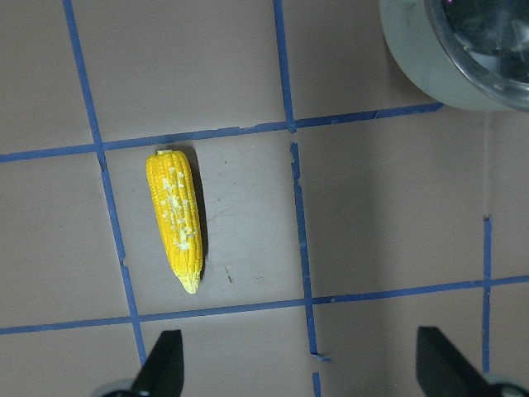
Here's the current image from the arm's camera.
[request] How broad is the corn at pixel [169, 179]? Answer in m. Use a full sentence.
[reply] The width across the corn at pixel [169, 179] works out to 0.047 m.
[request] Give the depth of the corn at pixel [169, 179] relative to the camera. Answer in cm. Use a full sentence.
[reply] Measured from the camera, the corn at pixel [169, 179] is 43.3 cm away.
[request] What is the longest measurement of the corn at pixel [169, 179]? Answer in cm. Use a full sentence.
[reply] From one end to the other, the corn at pixel [169, 179] is roughly 18.1 cm.
